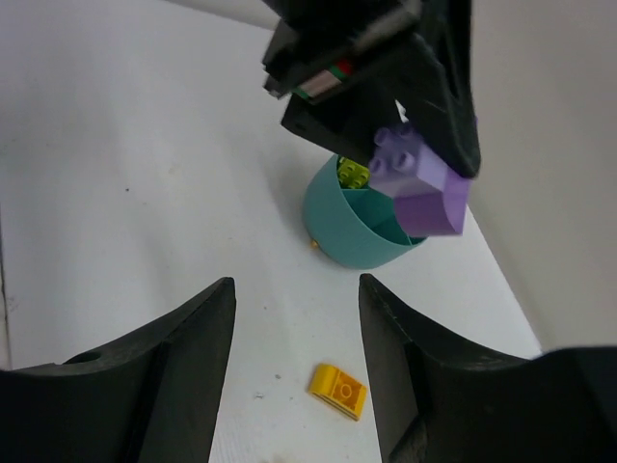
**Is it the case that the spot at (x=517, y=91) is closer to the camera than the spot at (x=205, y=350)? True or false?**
False.

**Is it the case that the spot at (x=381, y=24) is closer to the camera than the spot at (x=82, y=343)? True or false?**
True.

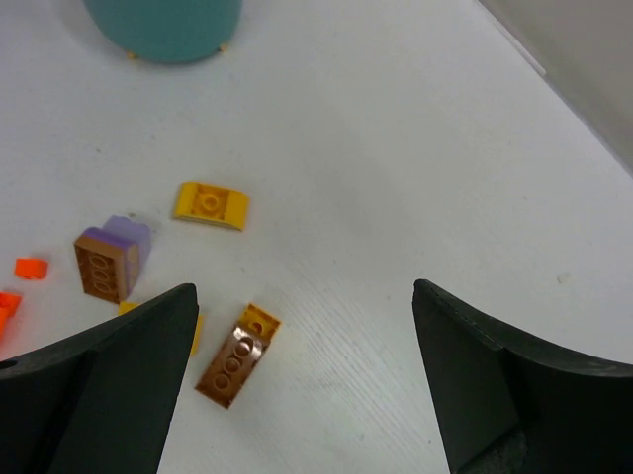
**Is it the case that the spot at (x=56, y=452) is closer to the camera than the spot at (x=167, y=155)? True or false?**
True.

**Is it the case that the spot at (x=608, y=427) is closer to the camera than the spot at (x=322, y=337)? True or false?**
True.

